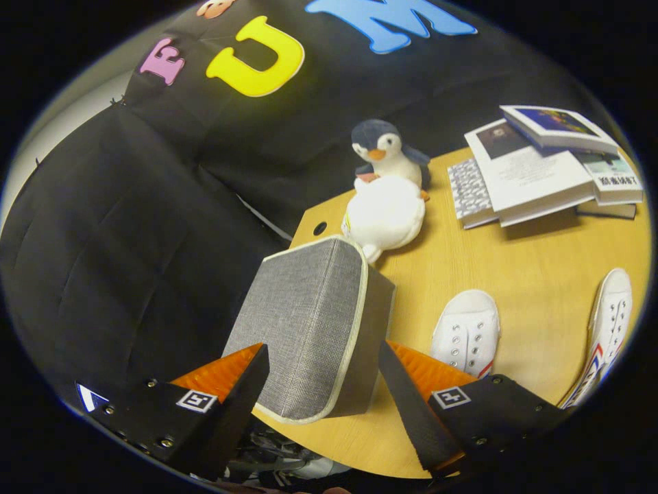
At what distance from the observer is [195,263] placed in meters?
0.848

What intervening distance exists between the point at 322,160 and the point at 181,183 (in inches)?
26.32

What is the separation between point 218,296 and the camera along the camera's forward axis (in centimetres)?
89.1

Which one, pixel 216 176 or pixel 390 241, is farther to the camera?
pixel 216 176

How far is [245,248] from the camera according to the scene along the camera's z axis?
1.021m

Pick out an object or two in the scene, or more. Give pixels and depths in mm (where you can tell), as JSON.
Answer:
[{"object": "grey storage box", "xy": [308, 329], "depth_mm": 218}, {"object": "plush penguin", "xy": [382, 144], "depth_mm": 383}, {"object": "wooden table", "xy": [537, 288]}]

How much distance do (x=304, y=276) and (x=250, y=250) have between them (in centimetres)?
83.8

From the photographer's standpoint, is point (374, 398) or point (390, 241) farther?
point (390, 241)

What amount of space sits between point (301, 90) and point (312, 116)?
102mm

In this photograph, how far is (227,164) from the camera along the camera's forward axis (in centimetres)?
81.3

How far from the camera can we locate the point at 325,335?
21.9 centimetres

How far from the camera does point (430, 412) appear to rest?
0.198 feet

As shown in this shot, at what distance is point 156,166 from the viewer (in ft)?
2.455

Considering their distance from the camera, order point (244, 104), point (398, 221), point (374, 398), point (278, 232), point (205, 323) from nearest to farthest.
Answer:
1. point (374, 398)
2. point (398, 221)
3. point (244, 104)
4. point (205, 323)
5. point (278, 232)

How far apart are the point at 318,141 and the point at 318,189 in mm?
236

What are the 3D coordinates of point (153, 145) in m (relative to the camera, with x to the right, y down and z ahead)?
(-0.837, -0.581, 0.723)

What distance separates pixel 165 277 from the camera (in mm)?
740

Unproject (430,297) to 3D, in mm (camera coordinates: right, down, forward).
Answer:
(157, 87, 312)
